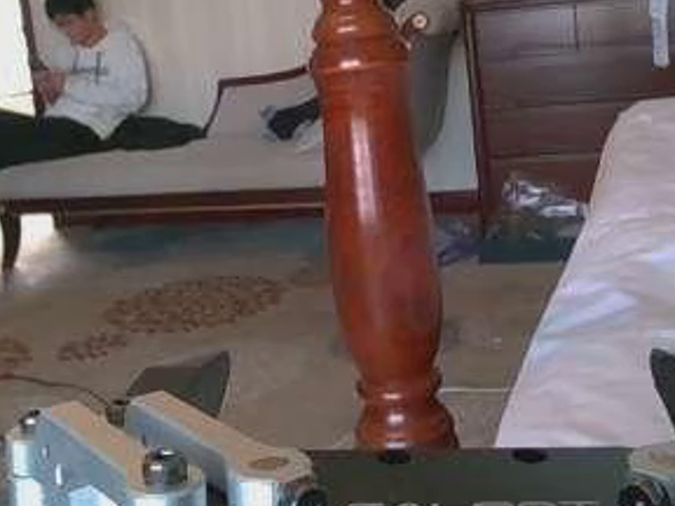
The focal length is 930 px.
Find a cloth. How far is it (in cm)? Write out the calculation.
Pixel: (104, 92)
Endpoints: (66, 81), (146, 81)
Apparent span = 146 - 66 = 80 px
Real span ≈ 34.0 cm
Distance from the camera = focal length * real span / apparent span = 930 * 34.0 / 80 = 395.2 cm
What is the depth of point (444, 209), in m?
3.950
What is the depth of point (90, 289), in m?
3.285
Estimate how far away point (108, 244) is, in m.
3.930
